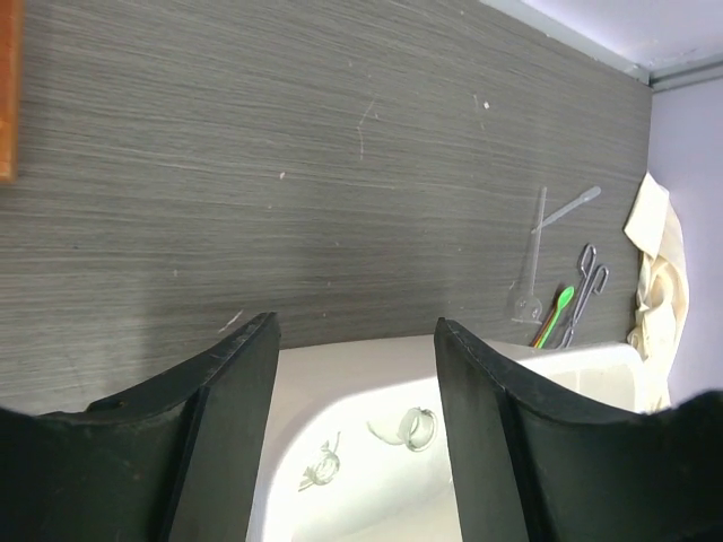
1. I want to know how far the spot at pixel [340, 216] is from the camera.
Depth: 391 millimeters.
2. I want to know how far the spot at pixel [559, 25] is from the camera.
Depth: 559 millimeters.
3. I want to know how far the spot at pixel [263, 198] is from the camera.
Depth: 351 millimeters.
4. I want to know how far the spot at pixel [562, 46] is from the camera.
Depth: 557 millimeters.
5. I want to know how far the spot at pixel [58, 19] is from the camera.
Depth: 268 millimeters.
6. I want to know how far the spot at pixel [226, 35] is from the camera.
Depth: 325 millimeters.
